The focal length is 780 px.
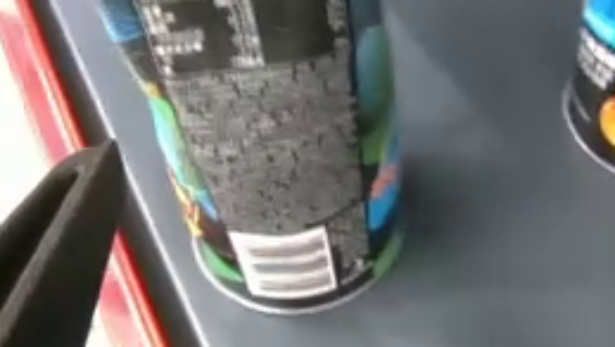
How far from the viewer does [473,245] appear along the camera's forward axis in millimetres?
238

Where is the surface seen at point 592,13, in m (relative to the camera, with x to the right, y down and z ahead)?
(0.085, -0.047, 0.226)

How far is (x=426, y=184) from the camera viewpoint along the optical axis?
10.00 inches

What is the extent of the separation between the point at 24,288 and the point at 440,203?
174 mm

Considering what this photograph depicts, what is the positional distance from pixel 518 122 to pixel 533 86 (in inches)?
0.68

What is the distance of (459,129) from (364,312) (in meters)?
0.08

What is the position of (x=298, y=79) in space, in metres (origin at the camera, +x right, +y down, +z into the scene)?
(-0.002, -0.019, 0.156)

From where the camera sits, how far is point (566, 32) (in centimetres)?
28.5

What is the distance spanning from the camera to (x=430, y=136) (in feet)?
0.87

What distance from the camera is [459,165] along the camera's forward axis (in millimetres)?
257

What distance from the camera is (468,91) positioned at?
0.902 ft

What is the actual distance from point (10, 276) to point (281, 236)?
102mm

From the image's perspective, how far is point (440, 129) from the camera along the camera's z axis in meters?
0.27

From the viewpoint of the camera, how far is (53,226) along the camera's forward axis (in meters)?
0.10

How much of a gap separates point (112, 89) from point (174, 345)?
0.357ft

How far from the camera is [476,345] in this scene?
8.60 inches

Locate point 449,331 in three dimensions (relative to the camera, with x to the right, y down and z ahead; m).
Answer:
(0.042, 0.046, 0.223)
